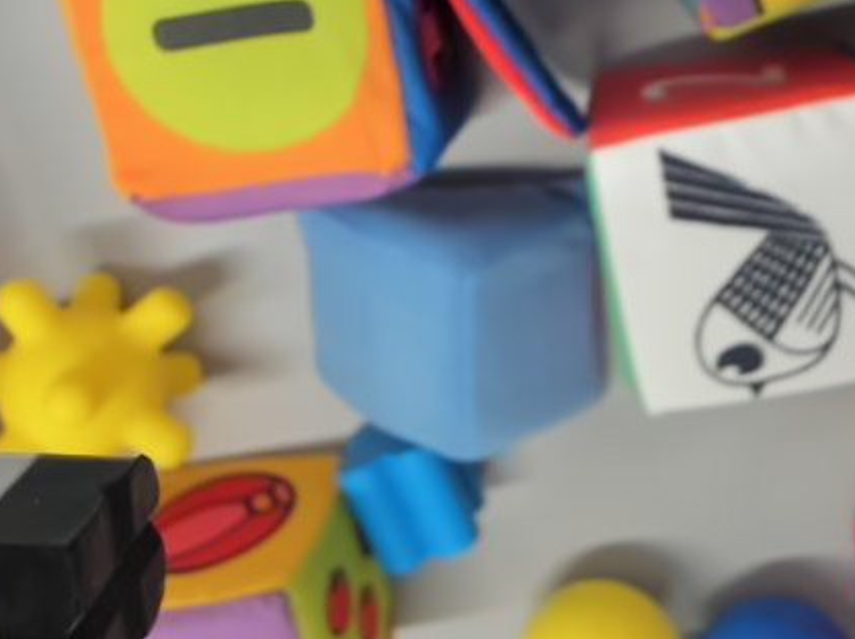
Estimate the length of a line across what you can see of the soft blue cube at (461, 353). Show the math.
Actual size ≈ 8.9 cm
Endpoints: (442, 180), (474, 459)
Apparent size = √((474 - 442)² + (459 - 180)²) = 281 px
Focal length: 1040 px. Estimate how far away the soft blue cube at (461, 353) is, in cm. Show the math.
Depth = focal length × actual size / apparent size = 1040 × 8.9 / 281 = 32.9 cm
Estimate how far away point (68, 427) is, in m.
0.30
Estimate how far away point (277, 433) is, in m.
0.37
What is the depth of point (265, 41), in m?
0.26
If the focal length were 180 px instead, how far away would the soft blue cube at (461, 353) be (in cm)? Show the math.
Depth = focal length × actual size / apparent size = 180 × 8.9 / 281 = 5.7 cm
